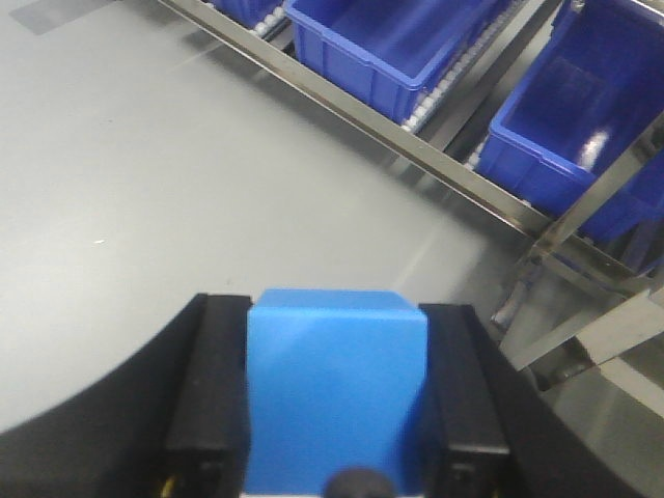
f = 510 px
Input: Measure the blue block at (334, 405) to pixel (55, 203), straight line. Give it in centimetres. Round it. Reply in plain English.
Output: The actual distance between the blue block at (334, 405) and pixel (55, 203) is close to 123 cm.
Input: From pixel (330, 295), how far is pixel (613, 171) (centimetres)? Round it. Reply in plain English.
Output: Between pixel (330, 295) and pixel (613, 171), the distance is 87 cm.
Input: How far would I have to move to get from pixel (182, 129) to pixel (106, 299) in a straight line (centimetres)? Round it. Reply in plain English.
Output: Pixel (106, 299) lies at a distance from pixel (182, 129) of about 50 cm.
Input: Can you tell me whether the blue block at (334, 405) or pixel (55, 203) is closer to the camera? Reply in plain English.
Output: Checking the blue block at (334, 405) against pixel (55, 203), the one with less depth is the blue block at (334, 405).
Input: Which lies at a shorter distance from the camera: pixel (182, 129) or pixel (106, 299)? Reply in plain English.
Output: Out of pixel (182, 129) and pixel (106, 299), closest to the camera is pixel (106, 299).
Input: Of the two, pixel (330, 295) and pixel (613, 171), which one is farther back? Reply in plain English.
Output: In terms of distance to the camera, between pixel (330, 295) and pixel (613, 171) the larger belongs to pixel (613, 171).
Input: Who's closer to the camera, pixel (322, 316) or pixel (132, 153)? Reply in plain English.
Output: In this photo, of pixel (322, 316) and pixel (132, 153), the one closer to the camera is pixel (322, 316).
Input: I'm wondering how far pixel (132, 153) is from pixel (322, 316). Give it in centimetres. Round it. Reply in plain English.
Output: The distance separating pixel (322, 316) and pixel (132, 153) is roughly 129 cm.
